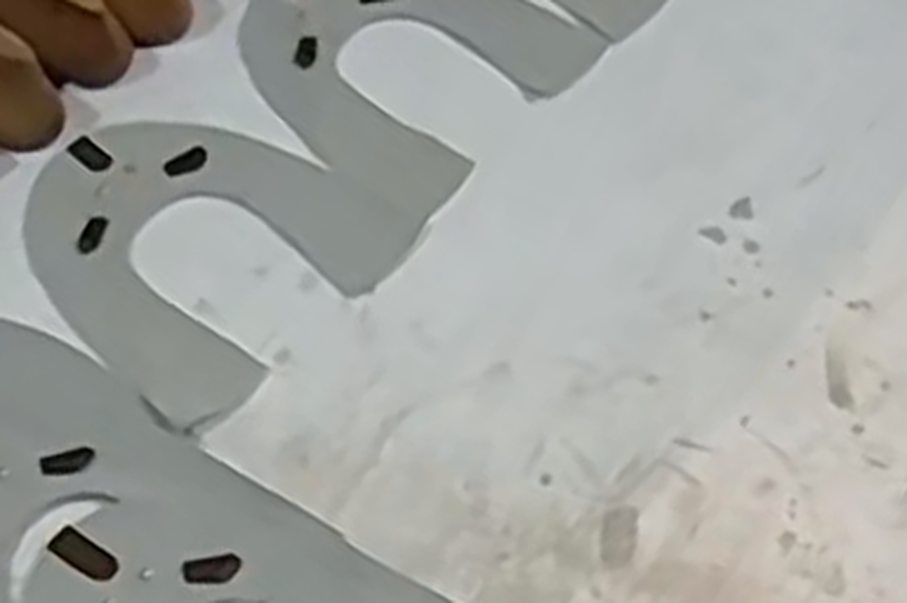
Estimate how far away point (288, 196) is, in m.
0.656
